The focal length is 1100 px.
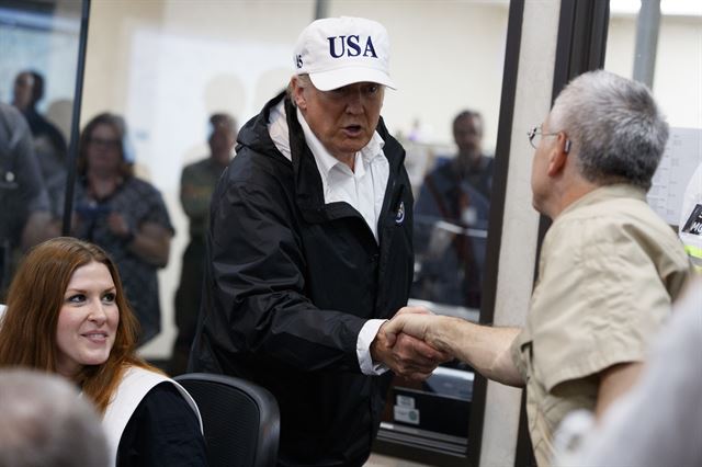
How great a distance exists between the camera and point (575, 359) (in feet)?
5.82

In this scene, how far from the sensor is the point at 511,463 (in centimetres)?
378

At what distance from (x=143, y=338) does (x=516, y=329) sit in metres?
3.57

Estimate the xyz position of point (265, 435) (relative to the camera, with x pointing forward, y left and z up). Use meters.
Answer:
(2.68, 0.21, -0.49)

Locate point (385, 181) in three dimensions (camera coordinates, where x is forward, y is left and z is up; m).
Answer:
(3.22, -0.10, 0.15)

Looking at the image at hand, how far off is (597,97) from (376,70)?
44.7 inches

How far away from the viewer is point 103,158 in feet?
18.6

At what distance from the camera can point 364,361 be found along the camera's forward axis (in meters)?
2.76

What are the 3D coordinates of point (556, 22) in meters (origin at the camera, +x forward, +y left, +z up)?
(3.64, -0.68, 0.70)

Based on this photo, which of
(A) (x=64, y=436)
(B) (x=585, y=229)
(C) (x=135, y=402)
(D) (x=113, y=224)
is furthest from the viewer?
(D) (x=113, y=224)

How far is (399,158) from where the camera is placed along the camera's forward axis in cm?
331

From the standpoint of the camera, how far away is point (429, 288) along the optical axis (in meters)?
7.84

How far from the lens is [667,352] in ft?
3.30

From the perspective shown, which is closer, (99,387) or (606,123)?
(606,123)

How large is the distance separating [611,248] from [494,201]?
195 cm

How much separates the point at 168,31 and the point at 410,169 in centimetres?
317

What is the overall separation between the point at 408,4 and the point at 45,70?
2535mm

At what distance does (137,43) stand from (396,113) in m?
2.30

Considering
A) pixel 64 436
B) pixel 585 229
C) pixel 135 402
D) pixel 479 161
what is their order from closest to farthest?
pixel 64 436 → pixel 585 229 → pixel 135 402 → pixel 479 161

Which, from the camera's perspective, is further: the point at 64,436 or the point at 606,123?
the point at 606,123

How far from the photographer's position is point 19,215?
564 cm

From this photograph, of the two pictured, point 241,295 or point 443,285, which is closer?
point 241,295

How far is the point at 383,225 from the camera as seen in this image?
311cm
